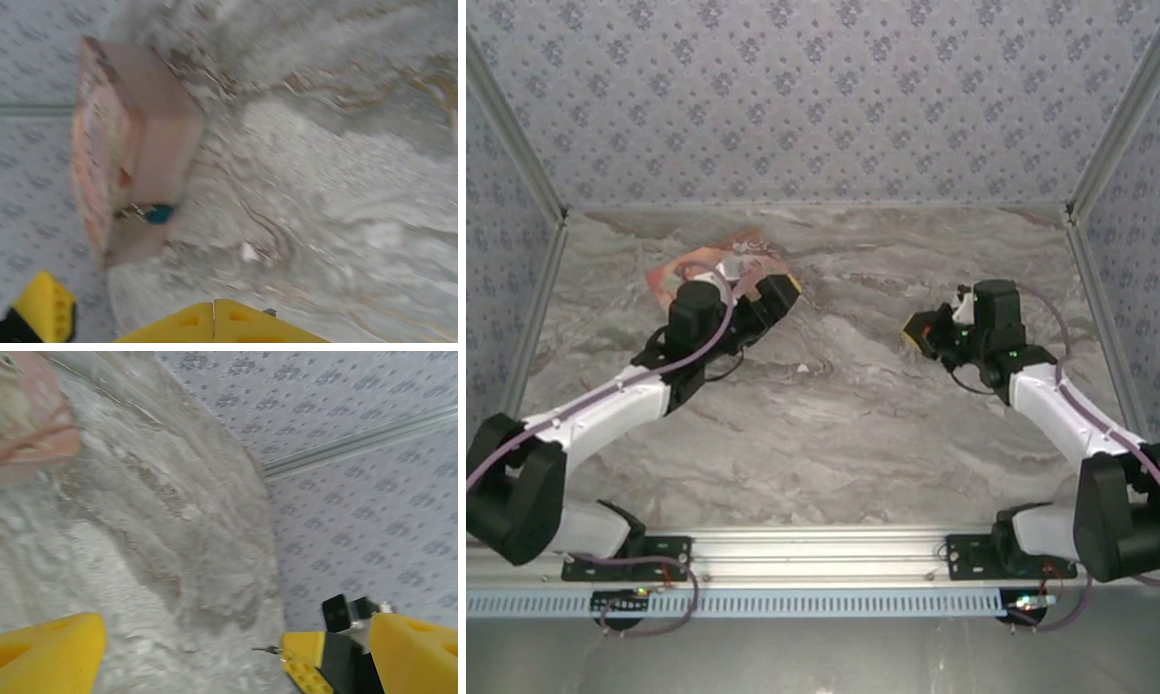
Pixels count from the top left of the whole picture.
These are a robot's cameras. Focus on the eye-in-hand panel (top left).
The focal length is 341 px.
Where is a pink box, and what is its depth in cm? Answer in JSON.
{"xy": [135, 146], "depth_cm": 31.5}
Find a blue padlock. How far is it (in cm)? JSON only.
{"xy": [159, 213], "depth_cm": 39.6}
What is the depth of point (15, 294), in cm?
70.5
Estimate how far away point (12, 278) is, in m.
0.71
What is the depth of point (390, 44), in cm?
18.4
